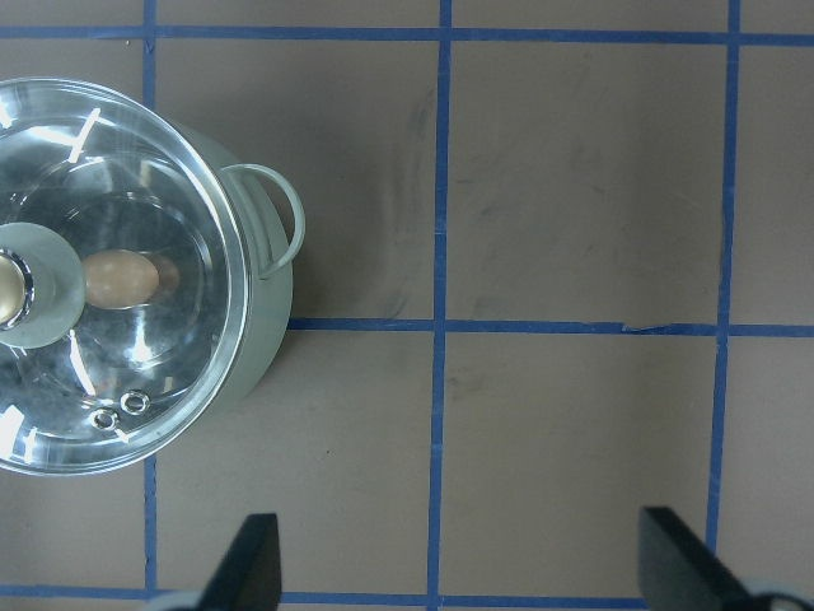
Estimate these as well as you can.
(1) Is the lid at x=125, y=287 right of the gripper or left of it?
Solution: left
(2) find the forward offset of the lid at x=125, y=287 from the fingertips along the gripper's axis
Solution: ~26.3cm
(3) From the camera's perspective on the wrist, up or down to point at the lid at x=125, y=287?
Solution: up
